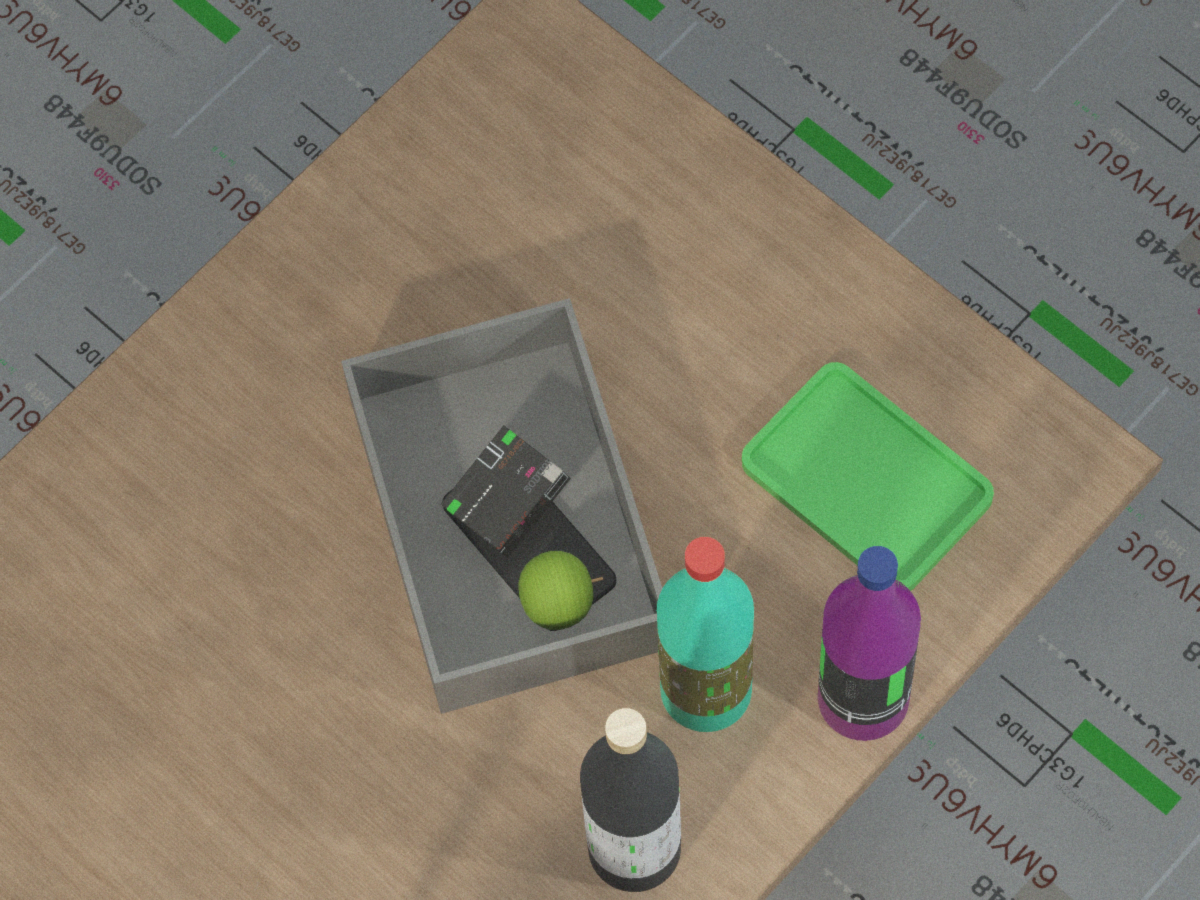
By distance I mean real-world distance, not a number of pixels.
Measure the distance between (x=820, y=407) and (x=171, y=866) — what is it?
67.1 cm

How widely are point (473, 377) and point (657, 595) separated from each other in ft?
0.945

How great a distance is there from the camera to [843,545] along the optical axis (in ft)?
10.015

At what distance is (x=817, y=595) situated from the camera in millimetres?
3051

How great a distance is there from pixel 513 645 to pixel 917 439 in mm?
388

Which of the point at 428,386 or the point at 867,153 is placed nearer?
the point at 428,386

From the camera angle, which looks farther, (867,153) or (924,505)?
(867,153)

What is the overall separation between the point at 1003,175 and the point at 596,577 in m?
1.313

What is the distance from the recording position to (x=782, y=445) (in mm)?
3102

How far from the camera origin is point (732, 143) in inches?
126.80

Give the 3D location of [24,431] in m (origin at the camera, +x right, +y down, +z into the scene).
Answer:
(-0.649, -0.021, 4.113)

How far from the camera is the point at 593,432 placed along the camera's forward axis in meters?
3.112

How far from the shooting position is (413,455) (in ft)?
10.199

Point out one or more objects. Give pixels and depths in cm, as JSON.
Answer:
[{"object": "box", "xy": [505, 491], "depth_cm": 304.1}]

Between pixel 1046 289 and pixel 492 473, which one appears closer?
pixel 492 473

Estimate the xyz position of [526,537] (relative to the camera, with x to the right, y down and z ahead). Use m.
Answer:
(-0.062, 0.074, 3.067)

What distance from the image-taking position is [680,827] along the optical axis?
9.549 ft

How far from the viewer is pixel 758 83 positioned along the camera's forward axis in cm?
426.0
